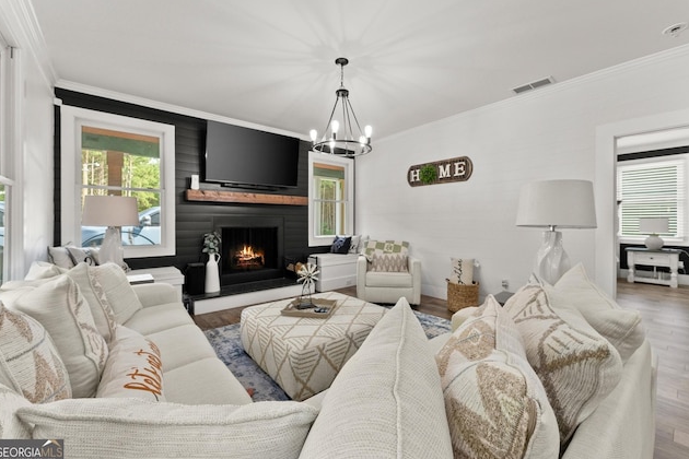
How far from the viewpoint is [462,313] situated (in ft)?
5.69

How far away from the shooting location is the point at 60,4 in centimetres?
216

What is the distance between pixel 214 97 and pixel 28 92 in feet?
5.58

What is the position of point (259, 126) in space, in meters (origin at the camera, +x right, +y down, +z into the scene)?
(-1.29, -1.57, 4.74)

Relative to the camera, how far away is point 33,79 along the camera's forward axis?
2.50 metres

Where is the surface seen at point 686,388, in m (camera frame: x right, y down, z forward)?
(2.31, 1.08, 2.11)

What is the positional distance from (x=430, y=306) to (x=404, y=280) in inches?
22.2

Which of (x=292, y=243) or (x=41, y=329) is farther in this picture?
(x=292, y=243)

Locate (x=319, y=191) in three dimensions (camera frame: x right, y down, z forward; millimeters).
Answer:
(-442, -682, 5624)

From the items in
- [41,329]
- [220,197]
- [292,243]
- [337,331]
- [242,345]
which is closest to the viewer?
[41,329]

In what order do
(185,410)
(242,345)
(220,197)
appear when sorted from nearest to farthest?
1. (185,410)
2. (242,345)
3. (220,197)

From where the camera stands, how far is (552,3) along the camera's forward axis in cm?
214

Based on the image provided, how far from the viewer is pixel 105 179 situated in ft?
12.0

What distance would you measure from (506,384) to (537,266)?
7.65ft

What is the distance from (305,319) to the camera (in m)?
2.37

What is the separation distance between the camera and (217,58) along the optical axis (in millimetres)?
2849

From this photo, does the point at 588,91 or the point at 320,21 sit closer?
the point at 320,21

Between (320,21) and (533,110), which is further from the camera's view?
(533,110)

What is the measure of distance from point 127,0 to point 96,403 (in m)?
2.65

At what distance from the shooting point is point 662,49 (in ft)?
8.82

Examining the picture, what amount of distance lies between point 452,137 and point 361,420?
14.7 feet

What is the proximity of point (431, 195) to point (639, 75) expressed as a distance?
246 cm

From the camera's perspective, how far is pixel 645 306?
13.4ft
